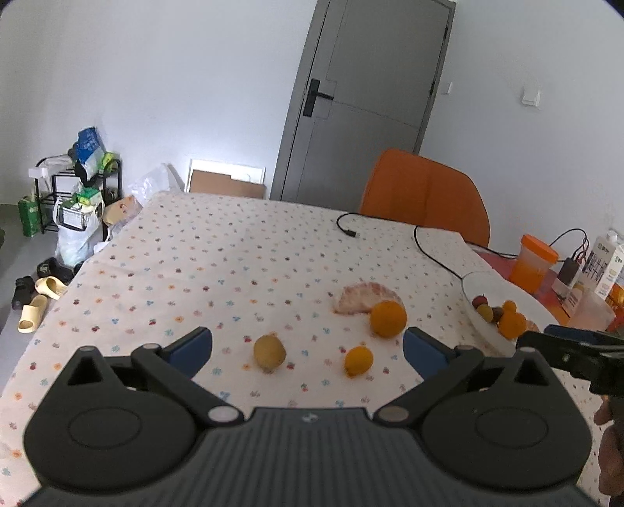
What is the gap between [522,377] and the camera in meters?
0.073

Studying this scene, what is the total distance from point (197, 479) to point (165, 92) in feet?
5.984

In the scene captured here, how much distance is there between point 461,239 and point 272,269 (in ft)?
1.726

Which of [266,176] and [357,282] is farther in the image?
[266,176]

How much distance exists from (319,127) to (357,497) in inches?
68.96

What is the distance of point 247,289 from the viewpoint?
308 millimetres

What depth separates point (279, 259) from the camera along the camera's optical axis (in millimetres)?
378

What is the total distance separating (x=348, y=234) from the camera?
1.655 ft

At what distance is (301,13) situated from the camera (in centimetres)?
120.7

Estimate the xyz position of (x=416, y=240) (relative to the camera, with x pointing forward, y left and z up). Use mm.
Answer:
(552, -212, 42)

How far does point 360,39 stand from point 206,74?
0.912 m

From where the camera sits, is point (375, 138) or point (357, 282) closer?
point (357, 282)

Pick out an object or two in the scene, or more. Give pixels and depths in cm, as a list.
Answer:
- plate [474,312]: 30.6 cm

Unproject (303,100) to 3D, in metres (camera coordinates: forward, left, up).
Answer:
(1.484, 0.038, 0.920)

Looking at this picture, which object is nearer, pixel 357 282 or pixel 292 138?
pixel 357 282

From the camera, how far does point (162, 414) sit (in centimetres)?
5.4

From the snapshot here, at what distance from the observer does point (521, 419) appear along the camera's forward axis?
0.047m

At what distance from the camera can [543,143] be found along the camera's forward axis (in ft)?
2.645
